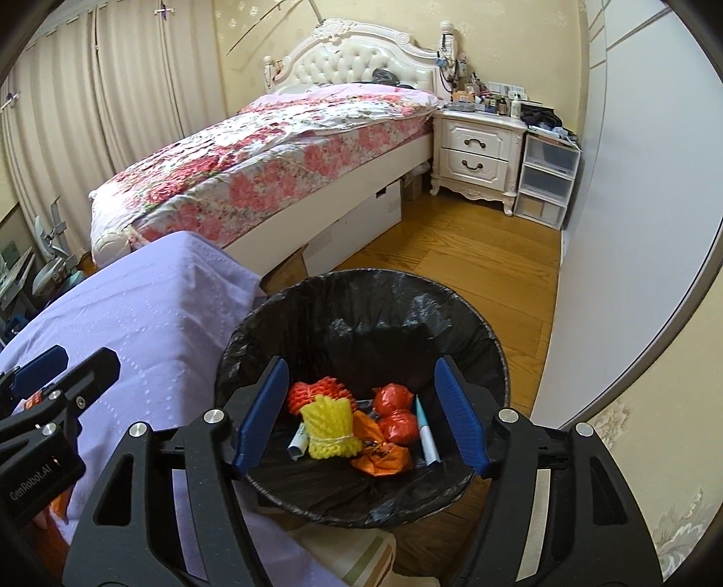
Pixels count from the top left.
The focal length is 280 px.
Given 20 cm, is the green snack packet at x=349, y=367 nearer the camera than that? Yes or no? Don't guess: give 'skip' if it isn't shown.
skip

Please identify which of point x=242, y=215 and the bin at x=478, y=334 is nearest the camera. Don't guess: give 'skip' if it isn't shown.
The bin at x=478, y=334

